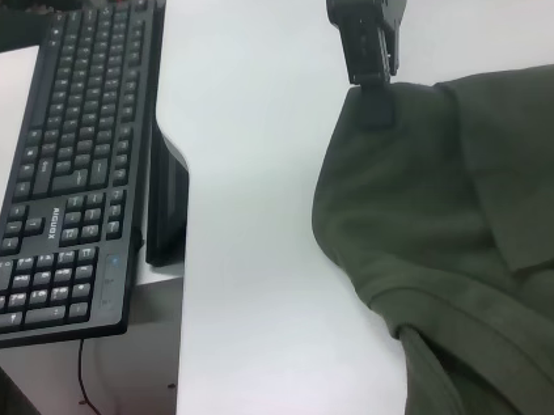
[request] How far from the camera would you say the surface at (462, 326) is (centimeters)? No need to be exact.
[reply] Close to 35 centimeters.
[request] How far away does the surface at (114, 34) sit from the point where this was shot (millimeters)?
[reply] Around 874 millimeters.
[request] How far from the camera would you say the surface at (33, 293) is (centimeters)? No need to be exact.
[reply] I'd estimate 65 centimeters.
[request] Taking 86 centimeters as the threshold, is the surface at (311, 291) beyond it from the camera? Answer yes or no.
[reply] No
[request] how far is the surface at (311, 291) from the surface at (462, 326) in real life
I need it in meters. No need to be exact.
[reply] I'd say 0.08 meters.
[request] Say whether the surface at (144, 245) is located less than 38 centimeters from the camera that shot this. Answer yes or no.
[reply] No
